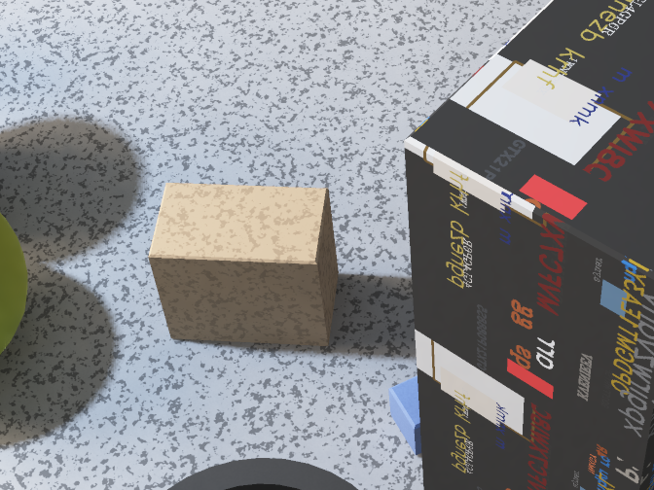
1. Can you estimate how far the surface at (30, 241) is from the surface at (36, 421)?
9.0 cm.
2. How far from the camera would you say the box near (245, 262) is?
53.8 cm.
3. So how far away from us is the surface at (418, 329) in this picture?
30.4 cm.
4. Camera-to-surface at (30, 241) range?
62.1 cm.
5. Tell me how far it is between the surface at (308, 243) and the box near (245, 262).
2.4 cm.
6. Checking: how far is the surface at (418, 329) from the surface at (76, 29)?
43.7 cm.
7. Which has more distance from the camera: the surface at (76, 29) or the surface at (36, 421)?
The surface at (76, 29).
